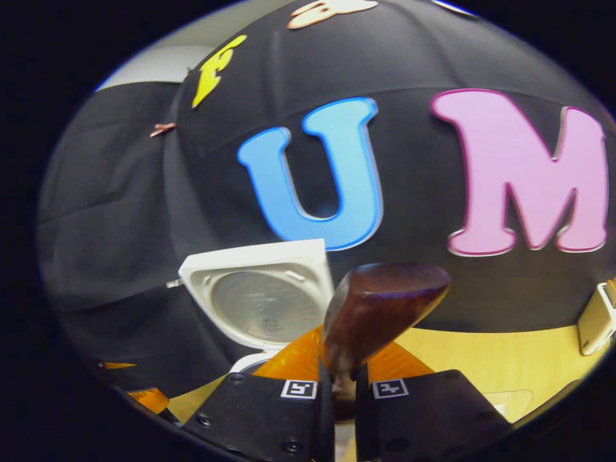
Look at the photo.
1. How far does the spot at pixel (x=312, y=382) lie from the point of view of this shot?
66 millimeters
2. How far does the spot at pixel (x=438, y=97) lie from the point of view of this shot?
184 millimeters
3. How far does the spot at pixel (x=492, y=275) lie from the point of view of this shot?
261 millimeters
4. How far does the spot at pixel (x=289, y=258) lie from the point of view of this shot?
236 millimeters
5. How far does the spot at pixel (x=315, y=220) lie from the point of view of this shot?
397 millimeters
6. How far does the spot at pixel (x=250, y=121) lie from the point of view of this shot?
361 millimeters
